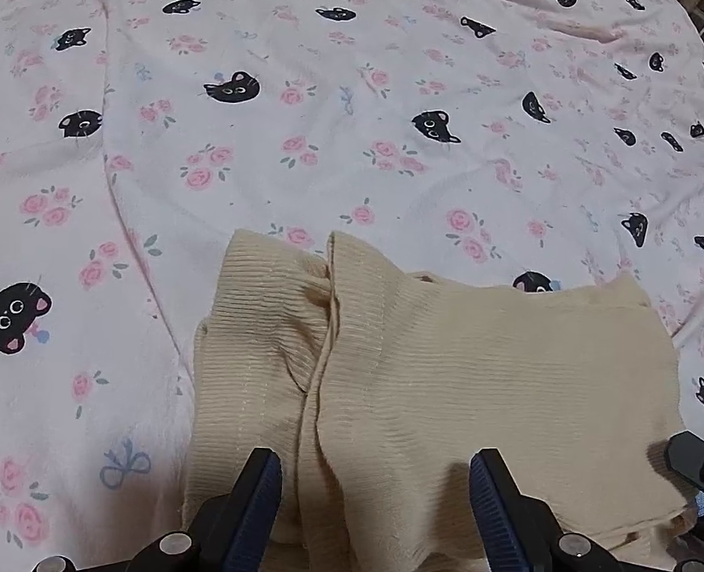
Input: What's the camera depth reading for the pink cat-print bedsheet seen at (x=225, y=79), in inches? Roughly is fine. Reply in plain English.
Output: The z-distance from the camera to the pink cat-print bedsheet seen at (x=225, y=79) is 9 inches.
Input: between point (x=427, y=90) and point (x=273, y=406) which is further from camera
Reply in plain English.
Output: Comparing point (x=427, y=90) with point (x=273, y=406), the object at greater depth is point (x=427, y=90).
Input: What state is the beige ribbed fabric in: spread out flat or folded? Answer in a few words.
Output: Folded up
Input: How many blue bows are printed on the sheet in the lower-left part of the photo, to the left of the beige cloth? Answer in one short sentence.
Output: There is one blue bow there.
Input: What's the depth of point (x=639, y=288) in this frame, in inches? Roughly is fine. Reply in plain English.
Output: Seen from the camera, point (x=639, y=288) lies at a depth of 8 inches.
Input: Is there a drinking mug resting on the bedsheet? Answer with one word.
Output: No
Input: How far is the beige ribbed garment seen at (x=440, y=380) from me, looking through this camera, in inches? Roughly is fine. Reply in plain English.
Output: The estimated depth of the beige ribbed garment seen at (x=440, y=380) from the camera is 6 inches.
